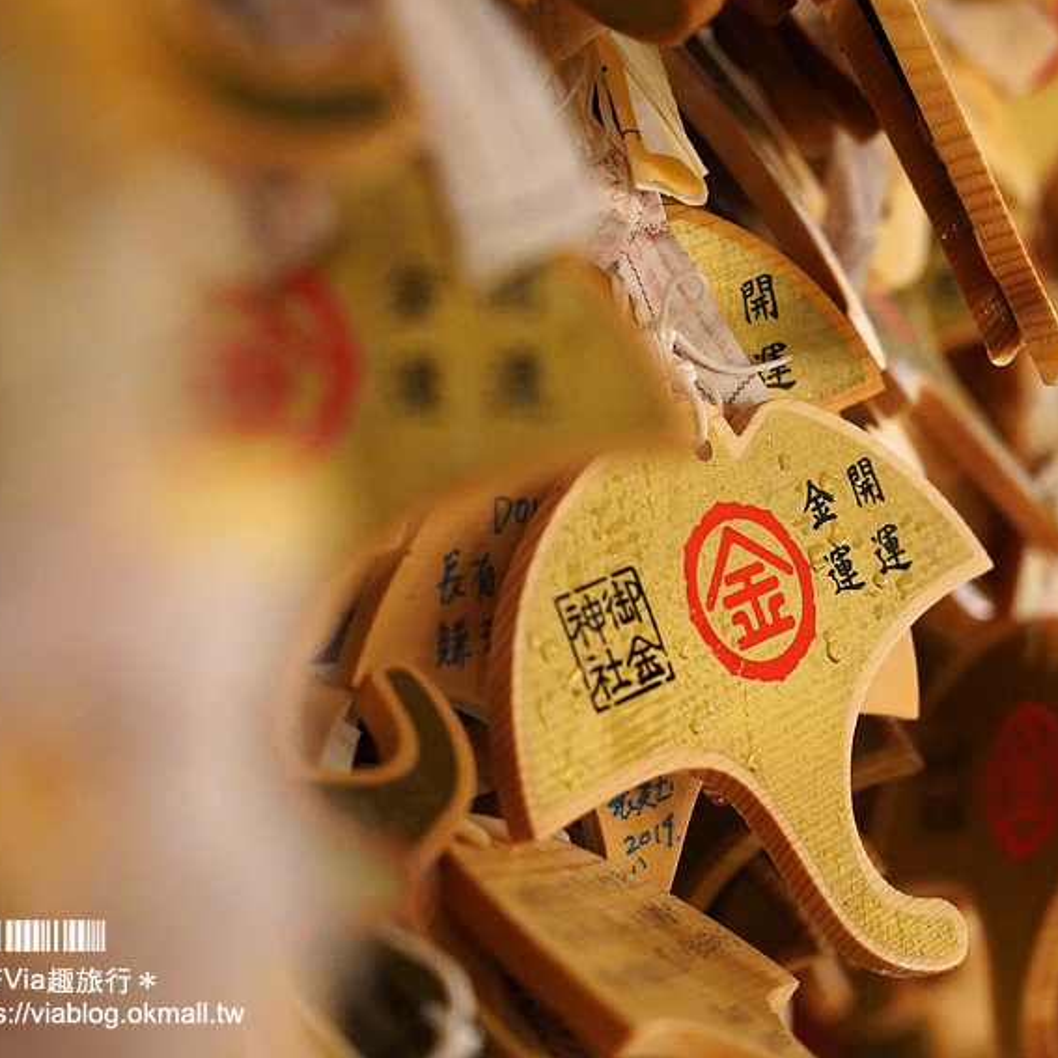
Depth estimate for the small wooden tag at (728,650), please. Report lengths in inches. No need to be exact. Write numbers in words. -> Eleven inches.
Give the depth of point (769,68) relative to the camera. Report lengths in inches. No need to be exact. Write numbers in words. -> Fifteen inches.
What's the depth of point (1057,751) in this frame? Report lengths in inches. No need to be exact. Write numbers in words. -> Sixteen inches.
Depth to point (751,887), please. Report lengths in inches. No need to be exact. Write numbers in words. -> Fourteen inches.
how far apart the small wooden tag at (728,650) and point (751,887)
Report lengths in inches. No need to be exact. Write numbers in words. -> Four inches.
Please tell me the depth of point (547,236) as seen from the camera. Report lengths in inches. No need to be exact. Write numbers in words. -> Ten inches.
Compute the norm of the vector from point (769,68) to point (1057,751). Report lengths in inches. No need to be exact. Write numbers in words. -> Seven inches.
